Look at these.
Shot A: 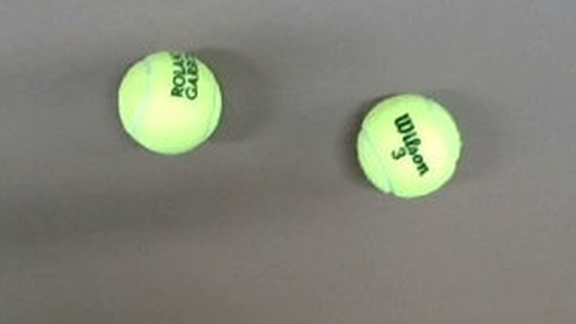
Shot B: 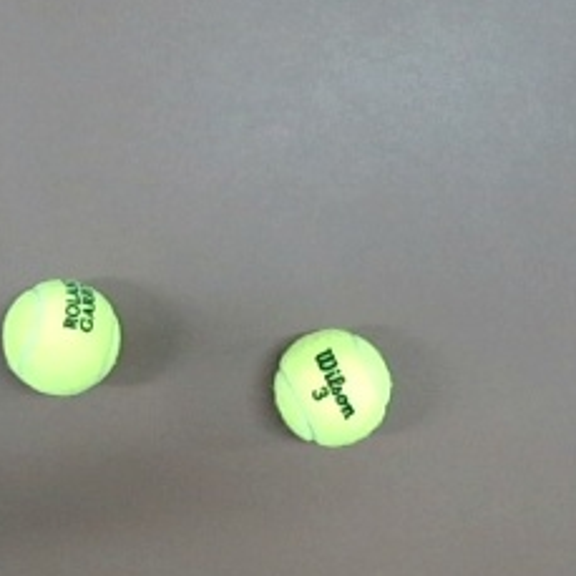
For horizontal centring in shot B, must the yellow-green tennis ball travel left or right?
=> Right
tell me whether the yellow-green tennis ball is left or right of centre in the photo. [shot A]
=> Left
